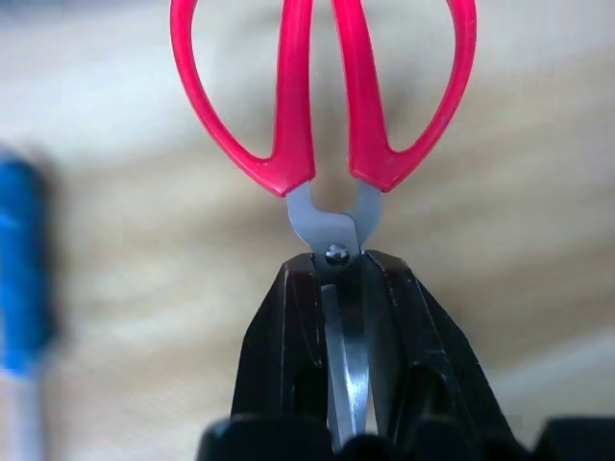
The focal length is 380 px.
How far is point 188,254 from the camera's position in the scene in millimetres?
152

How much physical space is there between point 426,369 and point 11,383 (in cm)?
15.3

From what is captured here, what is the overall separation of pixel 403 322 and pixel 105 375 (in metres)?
0.120

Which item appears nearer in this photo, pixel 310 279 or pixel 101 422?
pixel 310 279

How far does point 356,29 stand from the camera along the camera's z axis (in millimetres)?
95

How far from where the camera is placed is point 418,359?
6.4 centimetres

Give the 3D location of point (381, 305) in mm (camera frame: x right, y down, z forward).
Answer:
(15, 15, 78)

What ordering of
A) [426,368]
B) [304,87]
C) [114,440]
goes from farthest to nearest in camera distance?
1. [114,440]
2. [304,87]
3. [426,368]

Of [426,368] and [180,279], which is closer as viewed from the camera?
[426,368]

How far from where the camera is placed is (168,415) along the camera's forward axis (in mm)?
134

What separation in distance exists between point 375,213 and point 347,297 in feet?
0.074

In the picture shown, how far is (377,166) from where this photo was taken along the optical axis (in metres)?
0.097

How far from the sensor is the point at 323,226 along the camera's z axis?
0.319 ft

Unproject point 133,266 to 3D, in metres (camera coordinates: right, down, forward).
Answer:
(-0.069, 0.014, 0.150)

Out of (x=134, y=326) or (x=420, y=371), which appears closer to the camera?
(x=420, y=371)

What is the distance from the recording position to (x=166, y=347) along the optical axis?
0.141 meters

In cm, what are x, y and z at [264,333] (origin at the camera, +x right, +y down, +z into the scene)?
(-0.8, 1.9, 7.0)

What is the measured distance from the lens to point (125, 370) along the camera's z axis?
139 mm

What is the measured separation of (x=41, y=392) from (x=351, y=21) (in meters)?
0.162

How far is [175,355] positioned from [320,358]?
0.096m

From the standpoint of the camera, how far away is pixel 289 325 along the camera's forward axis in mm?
69

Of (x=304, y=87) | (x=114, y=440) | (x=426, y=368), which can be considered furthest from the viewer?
(x=114, y=440)

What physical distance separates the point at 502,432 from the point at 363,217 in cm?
5.6
